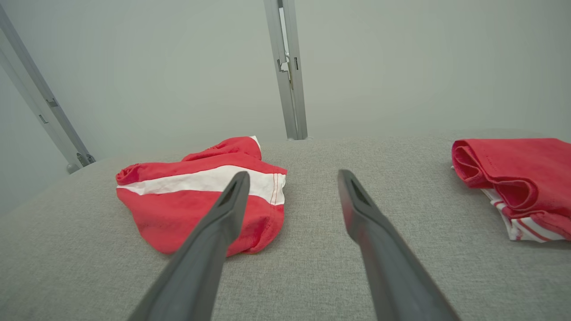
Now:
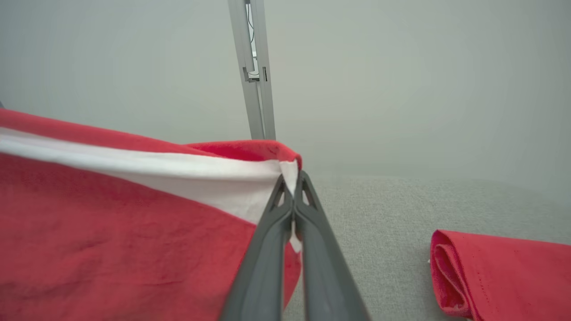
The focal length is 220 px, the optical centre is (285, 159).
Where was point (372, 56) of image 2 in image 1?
[388, 40]
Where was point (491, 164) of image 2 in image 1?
[503, 128]
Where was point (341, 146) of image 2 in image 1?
[364, 123]
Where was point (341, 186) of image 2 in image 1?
[374, 137]
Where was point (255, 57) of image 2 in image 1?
[287, 52]
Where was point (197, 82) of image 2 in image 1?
[238, 77]
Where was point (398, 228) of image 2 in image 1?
[425, 154]
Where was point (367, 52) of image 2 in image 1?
[384, 37]
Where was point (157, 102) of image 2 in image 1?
[203, 97]
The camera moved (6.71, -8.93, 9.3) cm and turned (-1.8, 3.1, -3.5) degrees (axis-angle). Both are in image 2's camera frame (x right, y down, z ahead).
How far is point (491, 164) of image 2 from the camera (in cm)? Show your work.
Match in image 1: (503, 128)
Lens distortion: too large to triangulate
Depth by eye ≈ 57.9 cm
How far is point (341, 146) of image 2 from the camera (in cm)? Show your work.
Match in image 1: (364, 123)
Lens distortion: small
Without the rotation = (364, 123) rotated by (1.8, -3.1, 3.5) degrees = (353, 121)
Shift in y = 121 − 146 = -25 px
Pixels from centre = 121 − 159 = -38 px
Depth = (focal length × move down − pixels from centre × move ahead) ÷ shift = (220 × (-8.93) − (-38) × 9.3) ÷ (-25) = (-1964.6 − (-353.4)) ÷ (-25) = -1611.2 ÷ (-25) = 64.4 cm
